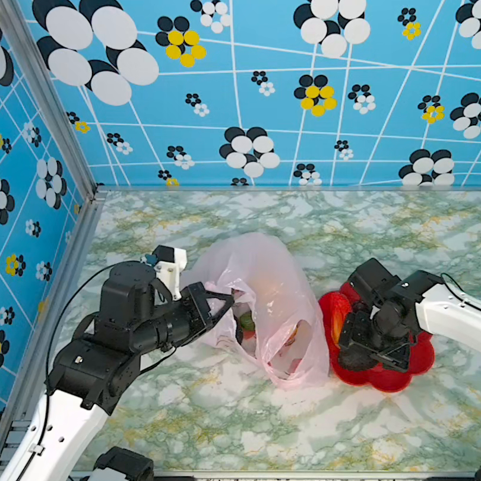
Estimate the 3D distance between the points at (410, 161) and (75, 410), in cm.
102.2
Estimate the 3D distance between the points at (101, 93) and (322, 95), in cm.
52.7
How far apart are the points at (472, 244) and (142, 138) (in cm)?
89.2
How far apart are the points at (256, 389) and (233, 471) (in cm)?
15.1
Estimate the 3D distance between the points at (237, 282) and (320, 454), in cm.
35.4
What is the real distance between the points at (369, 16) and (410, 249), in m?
0.549
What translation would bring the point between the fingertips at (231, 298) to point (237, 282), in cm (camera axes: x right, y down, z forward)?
0.5, -1.8, 6.8
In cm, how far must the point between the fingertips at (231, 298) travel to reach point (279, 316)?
15.4
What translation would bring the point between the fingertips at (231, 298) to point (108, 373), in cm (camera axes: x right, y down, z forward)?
-11.8, 4.8, -22.1
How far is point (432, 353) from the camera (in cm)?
87.2
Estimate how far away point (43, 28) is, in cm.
91.5
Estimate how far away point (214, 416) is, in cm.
84.6
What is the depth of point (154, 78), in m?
1.014
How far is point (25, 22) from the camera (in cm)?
90.4
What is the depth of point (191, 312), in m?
0.620
